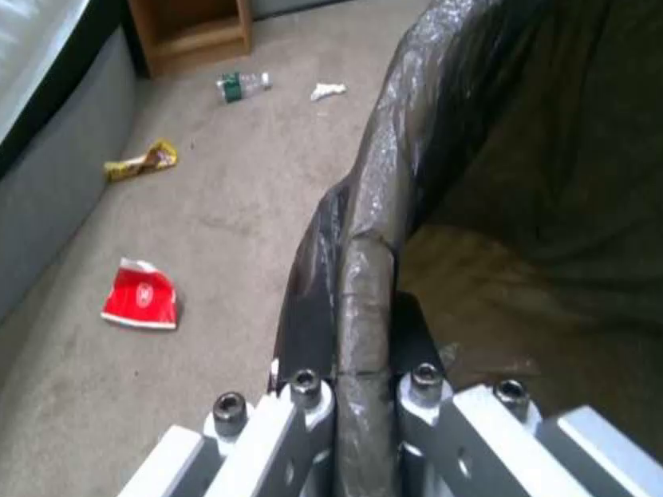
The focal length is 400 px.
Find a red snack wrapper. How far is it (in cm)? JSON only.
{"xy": [142, 296], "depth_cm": 76.8}
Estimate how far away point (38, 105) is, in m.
0.864
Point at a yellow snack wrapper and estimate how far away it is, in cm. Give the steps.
Position in the image: (160, 156)
Edge pixels: (107, 178), (175, 148)
Size in pixels = sqrt((175 - 107)**2 + (178 - 148)**2) = 74 px
Physical size ~ 19.7 cm
Depth = focal length * physical size / size in pixels = 400 * 19.7 / 74 = 106.5 cm
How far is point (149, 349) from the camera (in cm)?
72.1
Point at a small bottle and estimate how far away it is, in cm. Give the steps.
Position in the image: (238, 86)
Edge pixels: (220, 90), (268, 76)
Size in pixels = sqrt((268 - 220)**2 + (90 - 76)**2) = 50 px
Physical size ~ 16.0 cm
Depth = focal length * physical size / size in pixels = 400 * 16.0 / 50 = 128.0 cm
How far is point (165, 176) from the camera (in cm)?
107.8
